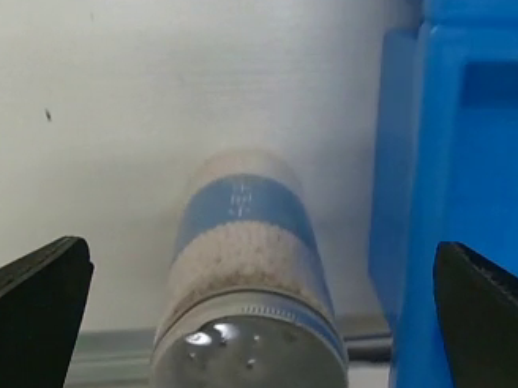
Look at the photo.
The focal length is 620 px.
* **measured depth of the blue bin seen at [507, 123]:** 0.306m.
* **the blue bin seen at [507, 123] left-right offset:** Right: 0.117m.
